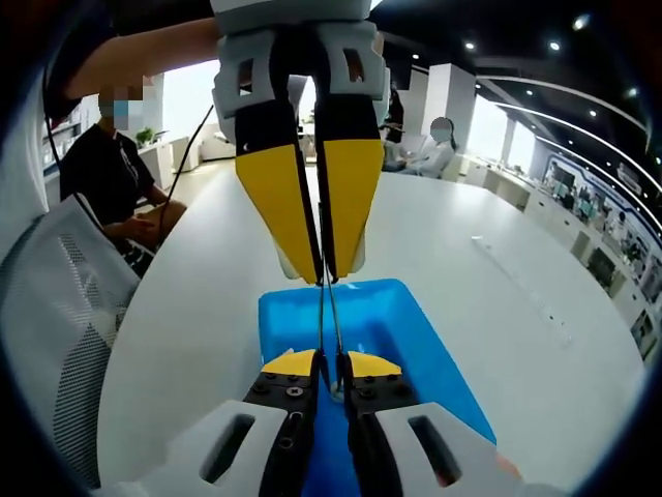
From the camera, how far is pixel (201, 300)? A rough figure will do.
0.2 m
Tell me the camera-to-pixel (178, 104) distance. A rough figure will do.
2.5 m
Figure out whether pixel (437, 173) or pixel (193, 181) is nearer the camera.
pixel (437, 173)
